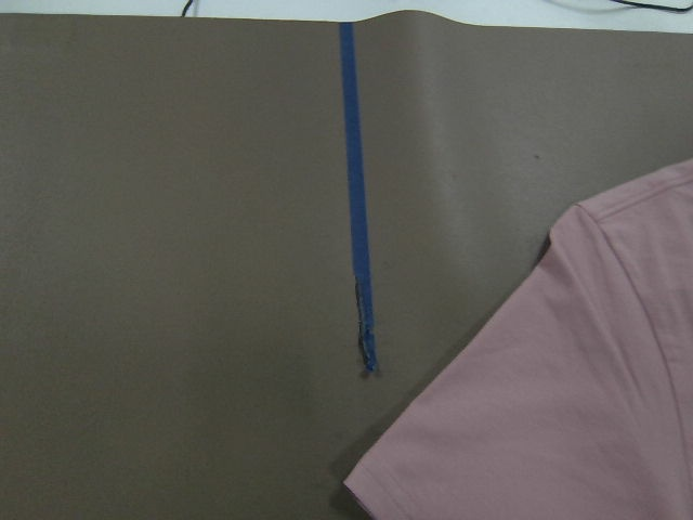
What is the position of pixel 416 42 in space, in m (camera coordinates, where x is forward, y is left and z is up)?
(0.363, -0.050, 0.158)

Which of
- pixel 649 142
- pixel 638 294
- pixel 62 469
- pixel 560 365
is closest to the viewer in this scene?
pixel 62 469

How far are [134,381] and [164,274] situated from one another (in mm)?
60

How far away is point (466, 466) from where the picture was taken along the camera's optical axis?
9.89 inches

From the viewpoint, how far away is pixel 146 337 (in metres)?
0.267

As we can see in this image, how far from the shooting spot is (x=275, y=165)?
31.5 cm

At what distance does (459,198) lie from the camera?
31.4cm

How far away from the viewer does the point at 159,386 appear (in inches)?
10.14

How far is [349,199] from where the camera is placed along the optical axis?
0.308 metres

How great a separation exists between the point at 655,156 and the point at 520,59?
0.378 ft

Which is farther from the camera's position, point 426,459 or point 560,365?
point 560,365

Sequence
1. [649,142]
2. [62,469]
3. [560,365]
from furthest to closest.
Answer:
1. [649,142]
2. [560,365]
3. [62,469]

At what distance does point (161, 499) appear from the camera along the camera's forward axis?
0.237 metres

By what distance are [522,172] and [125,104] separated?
261mm

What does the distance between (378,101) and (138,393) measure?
0.233 meters

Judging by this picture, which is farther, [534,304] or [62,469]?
[534,304]

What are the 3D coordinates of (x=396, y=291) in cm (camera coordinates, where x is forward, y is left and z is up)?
(28.7, -2.8, -1.6)

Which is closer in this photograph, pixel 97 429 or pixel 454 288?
pixel 97 429

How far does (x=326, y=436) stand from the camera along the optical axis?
9.97 inches

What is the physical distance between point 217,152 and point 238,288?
93 mm

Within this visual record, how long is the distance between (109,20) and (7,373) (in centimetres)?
24.7

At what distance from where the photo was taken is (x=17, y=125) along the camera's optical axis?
31.4 cm

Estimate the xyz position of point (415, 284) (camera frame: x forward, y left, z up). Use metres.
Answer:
(0.289, -0.039, -0.012)
